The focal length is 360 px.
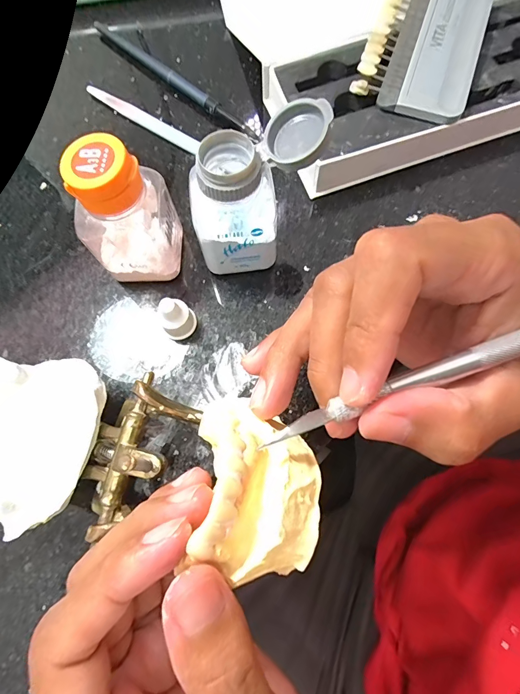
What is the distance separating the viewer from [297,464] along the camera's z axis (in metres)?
0.116

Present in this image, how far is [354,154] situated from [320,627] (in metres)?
0.440

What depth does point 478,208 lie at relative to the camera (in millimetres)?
220

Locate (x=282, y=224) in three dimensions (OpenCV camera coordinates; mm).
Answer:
(14, -76, 222)

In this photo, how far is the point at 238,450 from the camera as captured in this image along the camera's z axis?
10.9 cm

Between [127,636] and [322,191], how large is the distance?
23.6cm

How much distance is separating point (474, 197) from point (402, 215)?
47 millimetres

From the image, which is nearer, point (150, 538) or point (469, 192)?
point (150, 538)

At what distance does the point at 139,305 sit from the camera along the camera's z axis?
210 millimetres

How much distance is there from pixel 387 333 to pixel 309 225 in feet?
0.468

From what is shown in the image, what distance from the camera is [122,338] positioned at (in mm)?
205

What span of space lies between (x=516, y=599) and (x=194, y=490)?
0.927 ft

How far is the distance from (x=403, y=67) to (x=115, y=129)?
0.629ft

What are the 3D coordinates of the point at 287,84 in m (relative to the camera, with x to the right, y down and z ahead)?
(0.018, -0.166, 0.227)

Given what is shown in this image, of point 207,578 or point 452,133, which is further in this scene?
point 452,133

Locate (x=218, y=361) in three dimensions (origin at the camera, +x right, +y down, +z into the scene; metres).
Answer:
(-0.023, 0.008, 0.199)

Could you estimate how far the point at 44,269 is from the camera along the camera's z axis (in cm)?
21.9

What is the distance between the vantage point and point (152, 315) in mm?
208

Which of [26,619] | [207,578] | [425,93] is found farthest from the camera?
[425,93]

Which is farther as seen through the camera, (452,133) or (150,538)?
(452,133)

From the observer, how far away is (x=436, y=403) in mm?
104

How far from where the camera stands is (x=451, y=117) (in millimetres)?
206

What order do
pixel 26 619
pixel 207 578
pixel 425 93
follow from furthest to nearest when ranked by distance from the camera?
pixel 425 93 → pixel 26 619 → pixel 207 578
